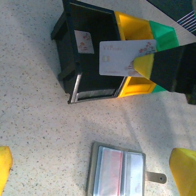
**Question:** The whitish credit card at pixel (126, 57) within 11 inches of the fingers' ends?
**Answer:** yes

**Question:** To point my fingers straight at the reddish-pink credit card at pixel (110, 172), up or down in my image?
**Answer:** down

**Question:** The holder at pixel (98, 163) — how much sideways and how much up or down to line up?
**Answer:** 1 inch right and 7 inches down

